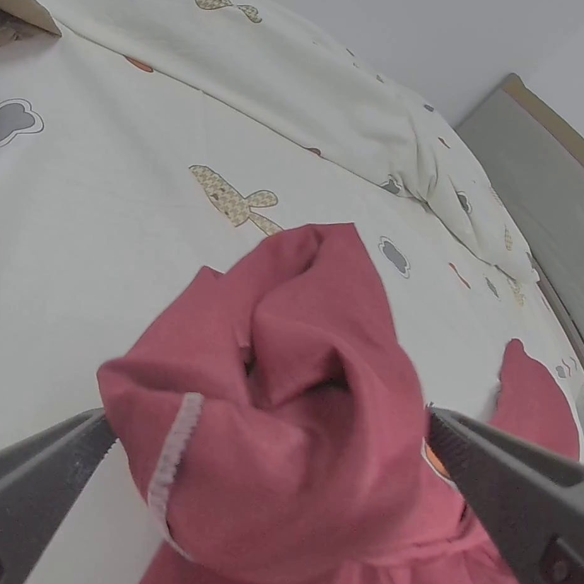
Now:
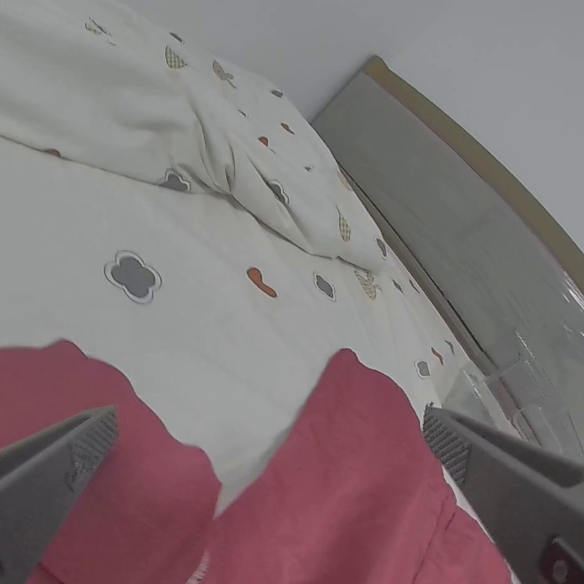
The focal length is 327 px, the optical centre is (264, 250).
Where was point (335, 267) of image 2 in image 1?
[494, 273]
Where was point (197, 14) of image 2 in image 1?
[361, 30]
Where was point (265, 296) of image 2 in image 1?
[464, 286]
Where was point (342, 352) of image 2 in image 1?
[514, 341]
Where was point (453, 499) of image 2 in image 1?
hidden
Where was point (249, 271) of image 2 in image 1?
[450, 265]
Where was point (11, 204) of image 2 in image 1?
[310, 189]
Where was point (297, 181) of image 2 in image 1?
[474, 194]
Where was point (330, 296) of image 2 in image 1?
[497, 296]
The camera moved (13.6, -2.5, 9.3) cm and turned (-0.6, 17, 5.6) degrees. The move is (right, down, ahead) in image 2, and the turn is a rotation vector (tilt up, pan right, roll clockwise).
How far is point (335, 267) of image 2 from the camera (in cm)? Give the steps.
Match in image 1: (494, 273)
Lens distortion: too large to triangulate
Depth ~ 52.9 cm
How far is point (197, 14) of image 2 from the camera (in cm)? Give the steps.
Match in image 1: (361, 30)
Lens distortion: too large to triangulate
Depth ~ 69.3 cm
